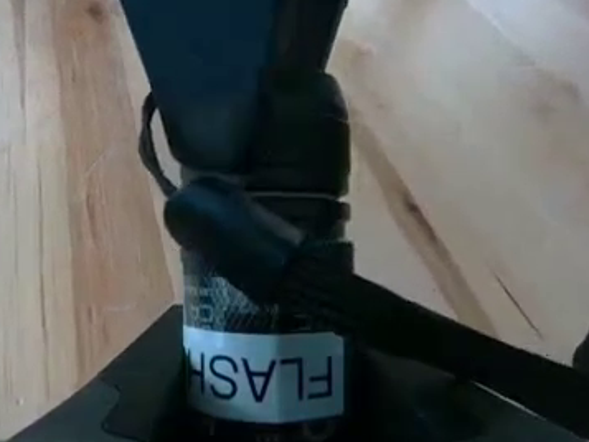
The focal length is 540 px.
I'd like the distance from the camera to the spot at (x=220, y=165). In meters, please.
The depth is 0.074 m.
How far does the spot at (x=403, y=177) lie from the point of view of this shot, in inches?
That's 7.9 in.
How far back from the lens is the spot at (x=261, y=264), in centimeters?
Around 6.8 cm.
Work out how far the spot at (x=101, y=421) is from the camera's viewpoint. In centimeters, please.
Looks like 5.8 cm.
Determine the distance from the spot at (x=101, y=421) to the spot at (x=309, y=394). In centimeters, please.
About 2.9 cm.
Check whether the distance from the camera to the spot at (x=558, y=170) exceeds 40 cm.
Nope.
